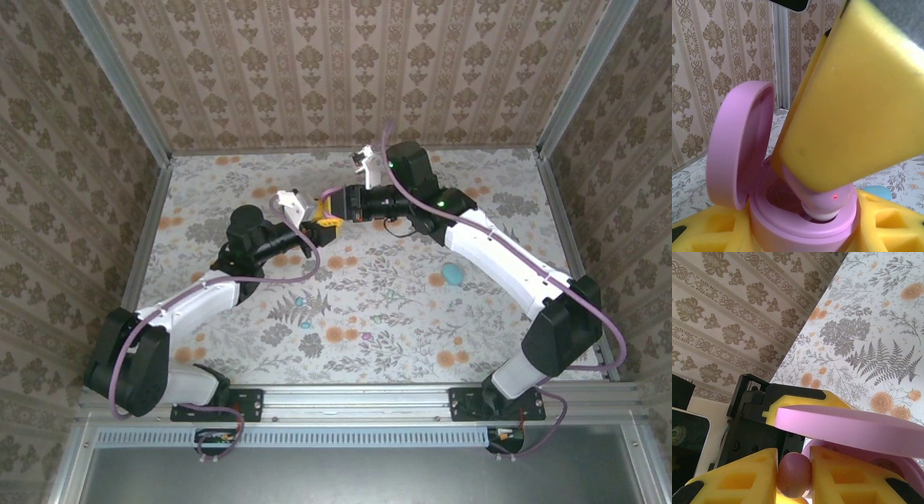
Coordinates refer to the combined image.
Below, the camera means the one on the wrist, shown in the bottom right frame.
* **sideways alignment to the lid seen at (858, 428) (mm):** 17 to the right
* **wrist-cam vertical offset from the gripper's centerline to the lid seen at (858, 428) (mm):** 35 up
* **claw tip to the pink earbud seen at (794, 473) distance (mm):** 18
